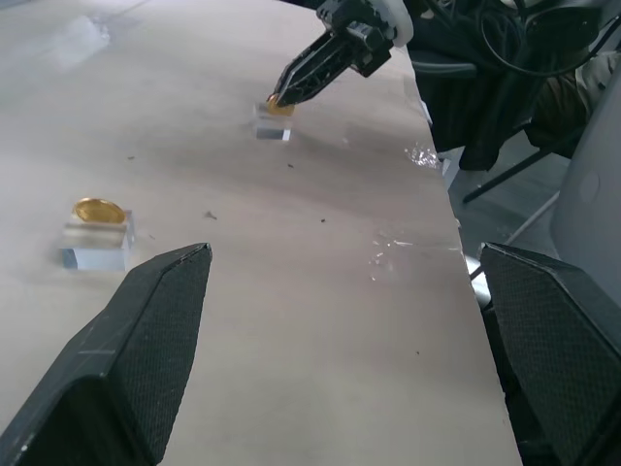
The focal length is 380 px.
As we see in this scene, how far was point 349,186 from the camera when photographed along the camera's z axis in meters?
0.276

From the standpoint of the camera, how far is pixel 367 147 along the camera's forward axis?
32.3 centimetres

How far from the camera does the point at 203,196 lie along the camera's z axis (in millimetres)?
235

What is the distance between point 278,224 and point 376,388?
0.356 ft

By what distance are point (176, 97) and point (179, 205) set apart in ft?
0.471

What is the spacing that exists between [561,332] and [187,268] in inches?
2.98

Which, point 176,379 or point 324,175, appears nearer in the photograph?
point 176,379

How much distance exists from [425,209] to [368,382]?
5.93 inches

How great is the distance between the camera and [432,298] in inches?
8.36

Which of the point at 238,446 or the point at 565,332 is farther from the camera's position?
the point at 238,446

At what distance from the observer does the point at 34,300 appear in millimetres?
162

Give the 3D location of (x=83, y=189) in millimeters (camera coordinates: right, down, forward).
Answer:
(-128, -27, 218)

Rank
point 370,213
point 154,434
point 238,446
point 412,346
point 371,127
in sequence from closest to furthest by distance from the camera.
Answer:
1. point 154,434
2. point 238,446
3. point 412,346
4. point 370,213
5. point 371,127

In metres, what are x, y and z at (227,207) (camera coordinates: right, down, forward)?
(-0.048, -0.018, 0.231)

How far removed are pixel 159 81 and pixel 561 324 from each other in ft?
1.176

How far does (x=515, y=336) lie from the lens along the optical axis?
0.278 feet

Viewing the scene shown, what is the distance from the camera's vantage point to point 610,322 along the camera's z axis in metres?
0.062

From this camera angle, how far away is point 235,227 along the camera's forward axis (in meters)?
0.220

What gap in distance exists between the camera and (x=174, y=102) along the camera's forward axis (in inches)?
12.41

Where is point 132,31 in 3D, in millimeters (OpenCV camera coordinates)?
(-192, -226, 416)

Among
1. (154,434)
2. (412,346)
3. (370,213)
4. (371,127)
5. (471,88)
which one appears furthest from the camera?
(471,88)

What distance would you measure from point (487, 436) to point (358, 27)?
10.60 inches

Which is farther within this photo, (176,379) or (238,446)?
(238,446)
